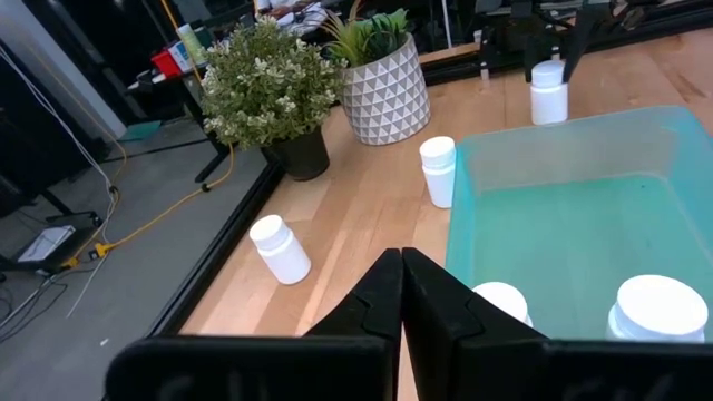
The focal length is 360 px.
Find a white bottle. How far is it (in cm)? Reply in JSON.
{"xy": [281, 251], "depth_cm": 36.8}
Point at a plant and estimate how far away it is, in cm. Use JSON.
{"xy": [271, 82], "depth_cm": 42.3}
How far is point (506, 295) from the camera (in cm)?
22.3
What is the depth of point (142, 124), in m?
4.508
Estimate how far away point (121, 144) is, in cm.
454.4
